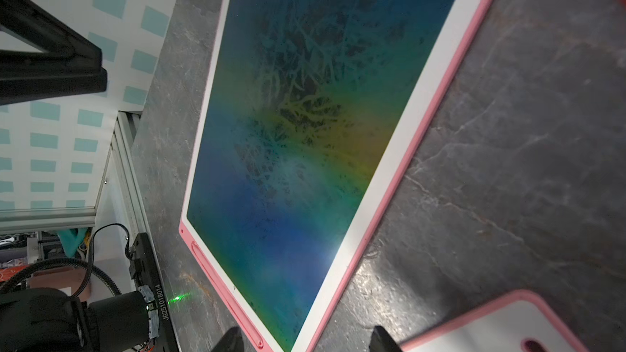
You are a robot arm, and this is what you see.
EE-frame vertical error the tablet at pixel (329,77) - 0.09 meters up.
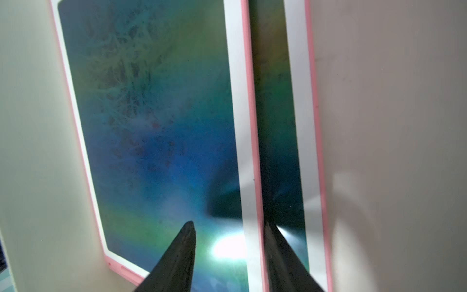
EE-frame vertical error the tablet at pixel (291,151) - 0.05 meters up.
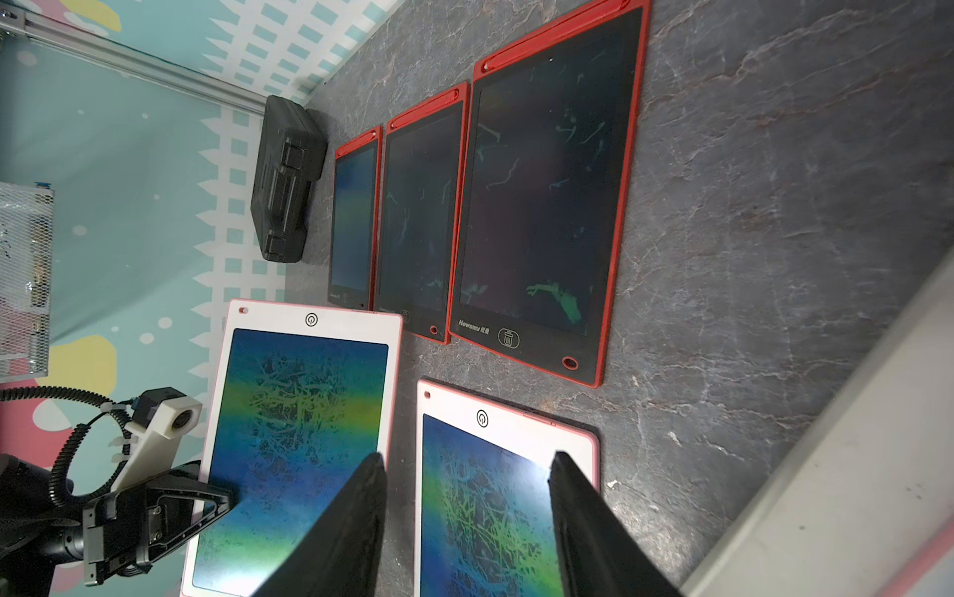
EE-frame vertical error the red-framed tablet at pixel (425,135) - 0.07 meters up.
